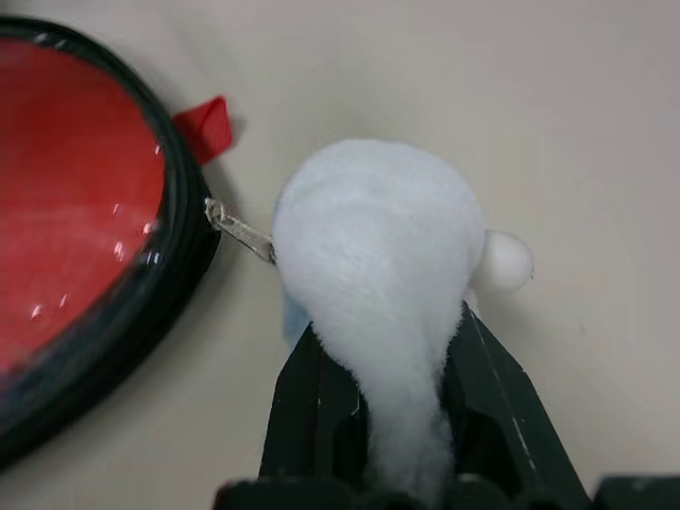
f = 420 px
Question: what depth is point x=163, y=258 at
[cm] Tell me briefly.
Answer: Somewhere near 13.8 cm.

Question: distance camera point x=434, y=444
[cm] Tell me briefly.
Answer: 6.3 cm, roughly.

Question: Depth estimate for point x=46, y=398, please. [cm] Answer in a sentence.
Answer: Its depth is about 12.3 cm.

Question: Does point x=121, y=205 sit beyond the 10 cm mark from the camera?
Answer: Yes

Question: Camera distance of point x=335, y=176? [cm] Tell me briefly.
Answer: Looks like 8.0 cm.

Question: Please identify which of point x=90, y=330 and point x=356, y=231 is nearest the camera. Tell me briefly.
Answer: Should be point x=356, y=231.

